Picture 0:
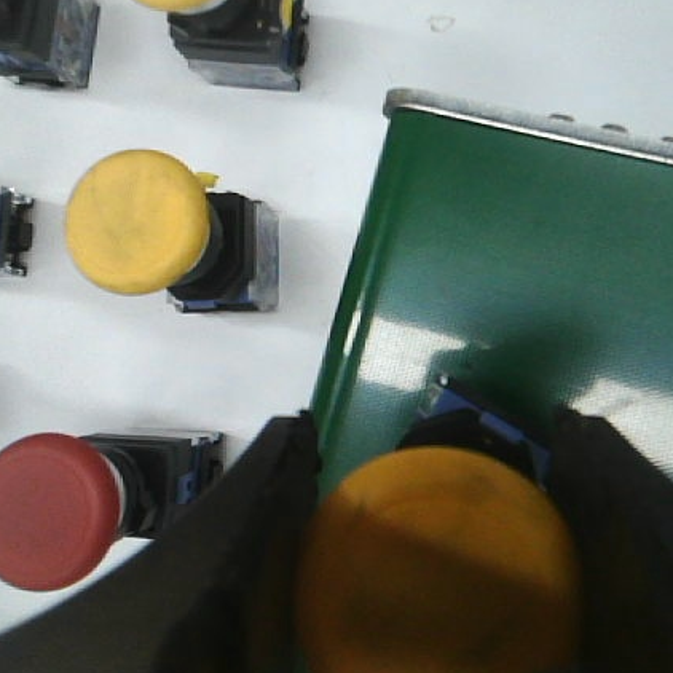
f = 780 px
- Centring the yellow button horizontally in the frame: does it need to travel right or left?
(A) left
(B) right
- B
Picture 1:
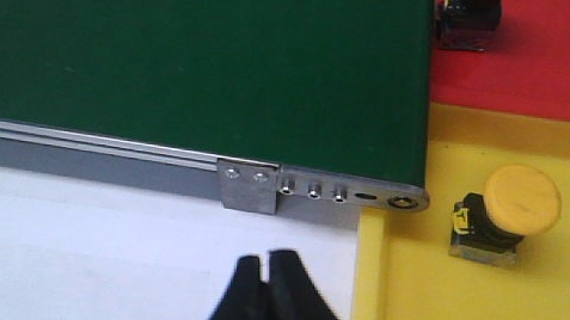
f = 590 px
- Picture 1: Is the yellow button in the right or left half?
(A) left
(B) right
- B
